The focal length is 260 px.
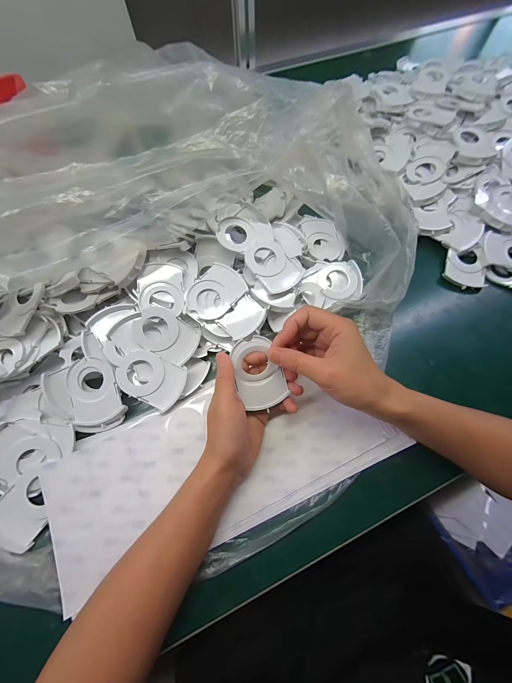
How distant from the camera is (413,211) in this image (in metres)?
0.397

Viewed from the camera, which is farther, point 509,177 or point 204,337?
point 509,177

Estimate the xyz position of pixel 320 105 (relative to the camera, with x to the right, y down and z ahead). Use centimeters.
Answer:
(8.8, -32.2, 34.9)

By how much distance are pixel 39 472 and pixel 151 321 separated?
0.200 meters

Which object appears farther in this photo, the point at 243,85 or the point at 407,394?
the point at 243,85

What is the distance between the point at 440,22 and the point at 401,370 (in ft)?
7.932

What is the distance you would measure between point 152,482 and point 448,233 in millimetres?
532

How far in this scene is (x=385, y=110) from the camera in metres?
0.455

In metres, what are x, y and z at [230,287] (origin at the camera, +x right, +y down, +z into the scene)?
(-0.033, -0.068, 0.325)

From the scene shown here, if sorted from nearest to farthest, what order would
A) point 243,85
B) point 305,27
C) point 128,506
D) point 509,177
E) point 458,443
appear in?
point 458,443 → point 128,506 → point 243,85 → point 509,177 → point 305,27

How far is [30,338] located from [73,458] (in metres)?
0.148

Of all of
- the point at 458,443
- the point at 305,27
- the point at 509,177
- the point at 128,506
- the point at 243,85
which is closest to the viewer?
the point at 458,443

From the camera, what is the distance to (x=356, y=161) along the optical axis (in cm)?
41.7

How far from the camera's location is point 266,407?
0.899ft

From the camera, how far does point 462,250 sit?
38.3cm

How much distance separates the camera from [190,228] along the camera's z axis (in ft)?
1.088

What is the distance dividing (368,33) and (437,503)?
8.101ft

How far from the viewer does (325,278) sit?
35.2 cm

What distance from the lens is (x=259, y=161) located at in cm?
31.6

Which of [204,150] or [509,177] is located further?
[509,177]

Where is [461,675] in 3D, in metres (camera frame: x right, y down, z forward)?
(0.146, 0.237, 0.182)

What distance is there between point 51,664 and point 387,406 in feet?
1.069

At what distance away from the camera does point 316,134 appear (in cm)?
45.6
